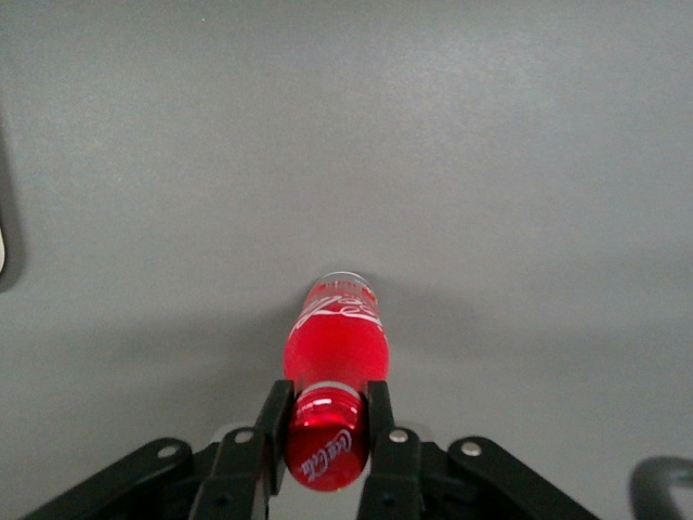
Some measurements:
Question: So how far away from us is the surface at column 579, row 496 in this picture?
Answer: 14 in.

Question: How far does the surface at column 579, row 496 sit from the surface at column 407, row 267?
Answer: 10 in.

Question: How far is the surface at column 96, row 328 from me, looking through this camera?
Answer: 12 in.

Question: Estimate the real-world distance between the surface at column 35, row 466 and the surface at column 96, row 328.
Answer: 5 in.

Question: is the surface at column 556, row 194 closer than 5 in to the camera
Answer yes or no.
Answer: No.

